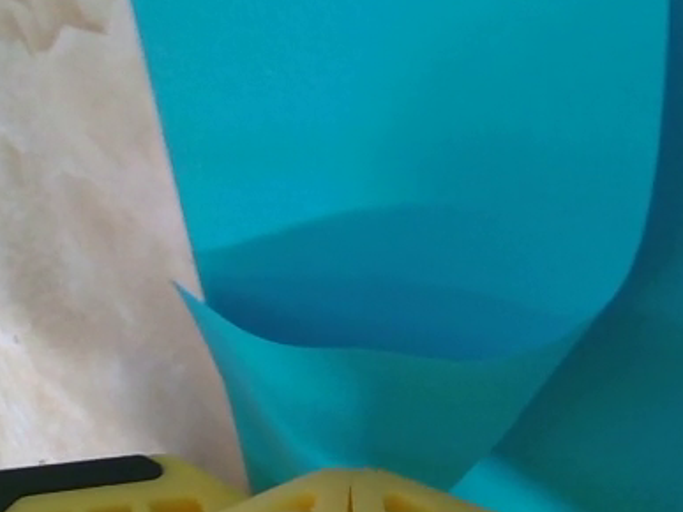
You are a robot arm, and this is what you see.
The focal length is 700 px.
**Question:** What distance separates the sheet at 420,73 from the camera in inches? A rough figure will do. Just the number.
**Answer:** 4

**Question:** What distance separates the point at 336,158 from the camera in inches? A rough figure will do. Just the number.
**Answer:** 4

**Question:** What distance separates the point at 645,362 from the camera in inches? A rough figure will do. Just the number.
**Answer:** 3

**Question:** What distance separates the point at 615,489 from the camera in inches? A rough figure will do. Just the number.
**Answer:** 3

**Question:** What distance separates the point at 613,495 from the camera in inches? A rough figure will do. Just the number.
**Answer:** 3

